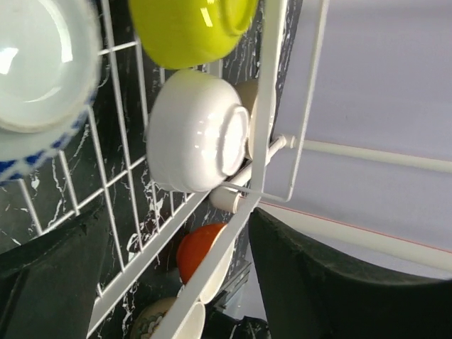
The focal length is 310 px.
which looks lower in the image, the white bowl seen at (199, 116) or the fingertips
the fingertips
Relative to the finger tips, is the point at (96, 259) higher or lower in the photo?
lower
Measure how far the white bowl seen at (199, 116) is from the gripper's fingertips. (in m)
0.096 meters
